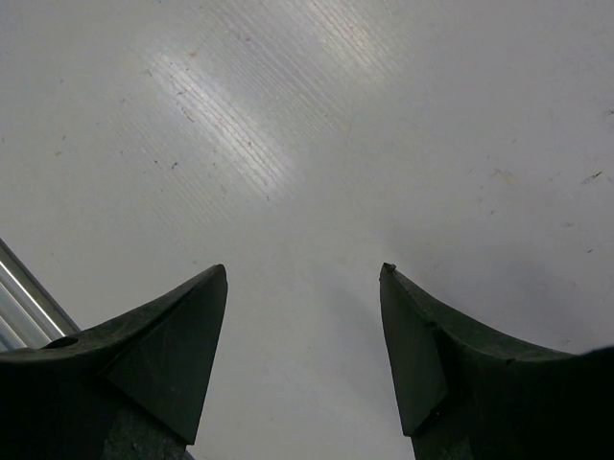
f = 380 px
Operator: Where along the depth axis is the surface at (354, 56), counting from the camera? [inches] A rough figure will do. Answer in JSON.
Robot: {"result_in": 9}
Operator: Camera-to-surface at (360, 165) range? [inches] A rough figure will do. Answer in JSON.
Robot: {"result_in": 10}
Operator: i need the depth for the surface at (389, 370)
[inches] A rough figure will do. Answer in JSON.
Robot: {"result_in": 10}
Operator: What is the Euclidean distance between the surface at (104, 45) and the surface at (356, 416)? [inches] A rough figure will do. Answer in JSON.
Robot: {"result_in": 13}
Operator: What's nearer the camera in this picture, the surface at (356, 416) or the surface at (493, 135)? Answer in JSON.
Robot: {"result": "surface at (493, 135)"}
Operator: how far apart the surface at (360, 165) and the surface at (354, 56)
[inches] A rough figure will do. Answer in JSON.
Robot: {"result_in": 3}
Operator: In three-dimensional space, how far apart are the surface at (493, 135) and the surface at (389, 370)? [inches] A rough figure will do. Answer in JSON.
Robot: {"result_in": 7}
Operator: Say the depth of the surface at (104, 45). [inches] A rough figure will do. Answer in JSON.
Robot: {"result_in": 11}
